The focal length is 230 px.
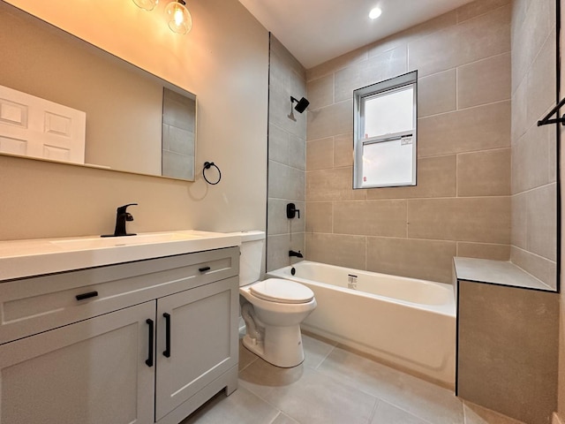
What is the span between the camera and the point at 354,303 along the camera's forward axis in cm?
172

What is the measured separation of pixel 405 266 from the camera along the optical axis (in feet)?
7.00

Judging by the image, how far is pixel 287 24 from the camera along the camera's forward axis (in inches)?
84.9

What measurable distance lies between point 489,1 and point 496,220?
1.75 m

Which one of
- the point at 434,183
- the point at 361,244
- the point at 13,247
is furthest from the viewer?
the point at 361,244

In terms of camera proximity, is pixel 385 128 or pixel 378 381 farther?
pixel 385 128

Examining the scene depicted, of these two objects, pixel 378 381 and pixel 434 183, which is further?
pixel 434 183

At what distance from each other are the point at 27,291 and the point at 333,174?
2.42m

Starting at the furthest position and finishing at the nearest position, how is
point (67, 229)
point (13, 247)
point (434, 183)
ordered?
point (434, 183), point (67, 229), point (13, 247)

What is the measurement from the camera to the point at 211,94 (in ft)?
5.71

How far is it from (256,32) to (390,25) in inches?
49.3

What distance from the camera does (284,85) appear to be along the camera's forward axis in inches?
96.5

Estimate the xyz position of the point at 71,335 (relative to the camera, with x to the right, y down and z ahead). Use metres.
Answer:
(-0.69, 0.40, 0.74)

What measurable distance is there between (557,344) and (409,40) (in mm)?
2504

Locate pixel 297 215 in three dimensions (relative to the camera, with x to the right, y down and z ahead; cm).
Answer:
(18, 4, 265)

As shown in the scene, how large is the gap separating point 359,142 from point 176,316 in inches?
93.4

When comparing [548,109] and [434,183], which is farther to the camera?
[434,183]

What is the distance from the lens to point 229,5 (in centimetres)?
187

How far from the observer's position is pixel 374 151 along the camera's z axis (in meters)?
2.46

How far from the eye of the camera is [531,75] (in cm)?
138

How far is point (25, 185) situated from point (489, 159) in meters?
2.89

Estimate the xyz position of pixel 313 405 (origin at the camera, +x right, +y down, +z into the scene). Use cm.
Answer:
(17, 106, 125)

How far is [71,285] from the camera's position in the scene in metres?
0.74
